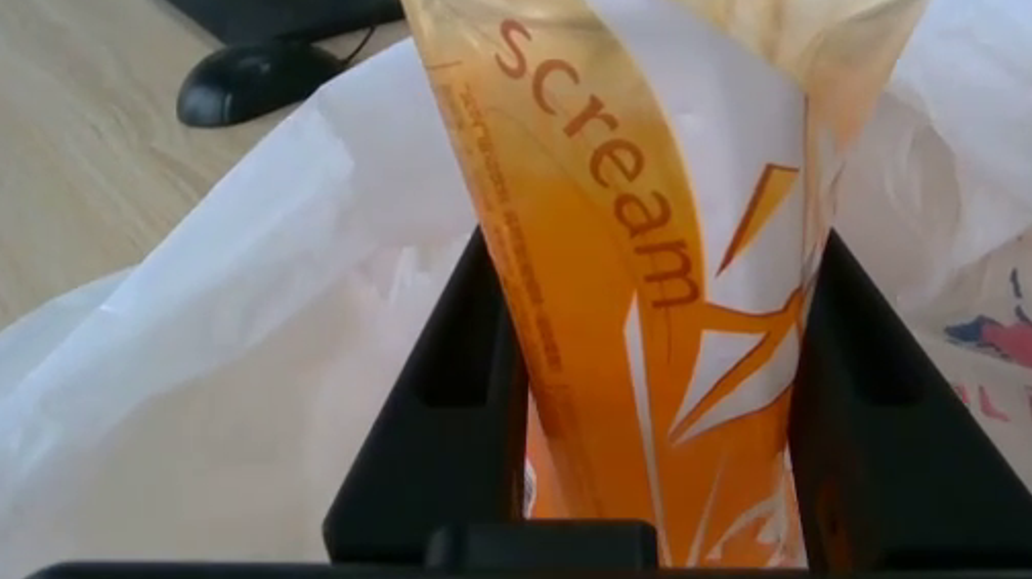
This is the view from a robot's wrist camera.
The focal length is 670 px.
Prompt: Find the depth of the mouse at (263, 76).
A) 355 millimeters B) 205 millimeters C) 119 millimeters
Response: A

